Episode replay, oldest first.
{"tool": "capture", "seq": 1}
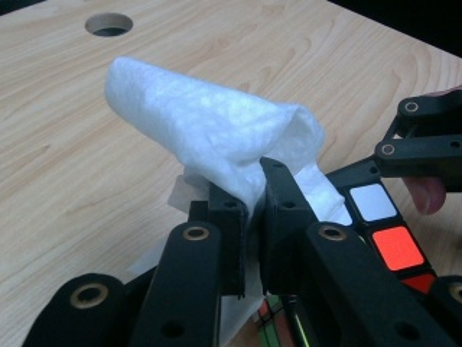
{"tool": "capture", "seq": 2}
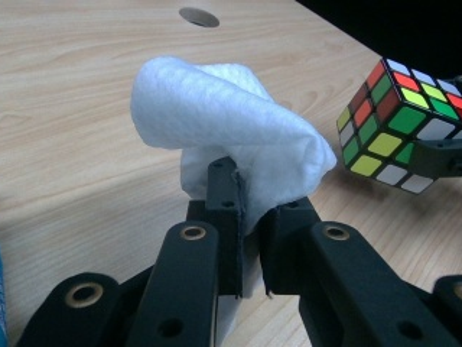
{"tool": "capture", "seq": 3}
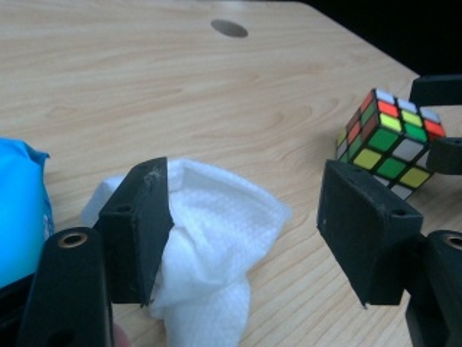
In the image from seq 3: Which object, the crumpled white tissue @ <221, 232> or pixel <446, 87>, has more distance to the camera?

pixel <446, 87>

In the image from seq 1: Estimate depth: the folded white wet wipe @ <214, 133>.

9.0 centimeters

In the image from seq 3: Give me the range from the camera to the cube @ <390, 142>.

22.1 centimeters

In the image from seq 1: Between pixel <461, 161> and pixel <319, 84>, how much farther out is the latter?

16.7 centimeters

